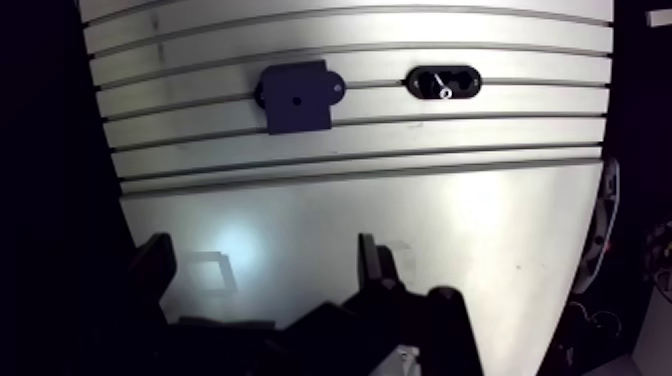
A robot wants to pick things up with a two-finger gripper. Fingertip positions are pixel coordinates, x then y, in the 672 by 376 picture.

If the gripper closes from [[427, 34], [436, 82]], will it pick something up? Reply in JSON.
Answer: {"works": false, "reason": "finger_hits_object"}

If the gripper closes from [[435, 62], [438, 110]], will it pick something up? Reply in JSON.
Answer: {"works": true}

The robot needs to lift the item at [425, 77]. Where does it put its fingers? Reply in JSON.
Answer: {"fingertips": [[448, 111], [450, 56]]}

